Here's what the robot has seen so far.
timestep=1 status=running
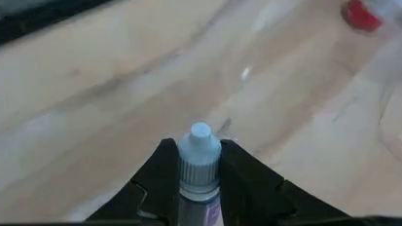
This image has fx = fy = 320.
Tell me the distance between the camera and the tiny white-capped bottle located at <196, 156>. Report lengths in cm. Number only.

9.5

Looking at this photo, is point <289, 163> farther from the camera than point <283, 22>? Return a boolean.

false

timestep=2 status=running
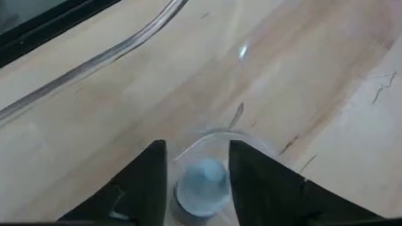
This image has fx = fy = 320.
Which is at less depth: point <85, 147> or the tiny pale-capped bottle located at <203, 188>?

tiny pale-capped bottle located at <203, 188>

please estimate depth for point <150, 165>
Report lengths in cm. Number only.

8.5

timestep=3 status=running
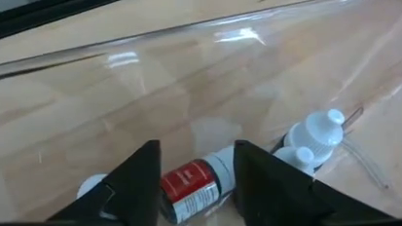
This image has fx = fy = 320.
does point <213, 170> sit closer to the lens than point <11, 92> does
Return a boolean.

true

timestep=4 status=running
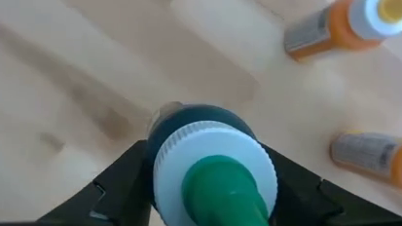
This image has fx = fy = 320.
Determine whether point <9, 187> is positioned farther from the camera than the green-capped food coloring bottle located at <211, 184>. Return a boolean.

true

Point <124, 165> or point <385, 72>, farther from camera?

point <385, 72>

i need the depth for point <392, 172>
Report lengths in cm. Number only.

20.5

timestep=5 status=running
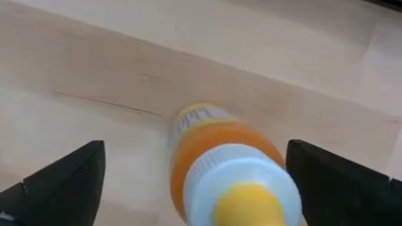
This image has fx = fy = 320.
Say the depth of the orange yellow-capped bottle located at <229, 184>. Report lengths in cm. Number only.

7.3

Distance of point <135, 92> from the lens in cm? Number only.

16.5

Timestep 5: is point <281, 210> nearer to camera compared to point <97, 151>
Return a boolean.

true

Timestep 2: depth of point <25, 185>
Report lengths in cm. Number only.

13.6

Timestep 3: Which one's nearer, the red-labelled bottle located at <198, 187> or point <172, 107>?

red-labelled bottle located at <198, 187>

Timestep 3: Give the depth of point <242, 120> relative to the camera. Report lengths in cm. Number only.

16.9

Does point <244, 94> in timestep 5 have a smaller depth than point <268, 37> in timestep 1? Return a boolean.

true

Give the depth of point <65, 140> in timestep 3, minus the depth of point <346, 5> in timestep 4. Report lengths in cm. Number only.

-4.2

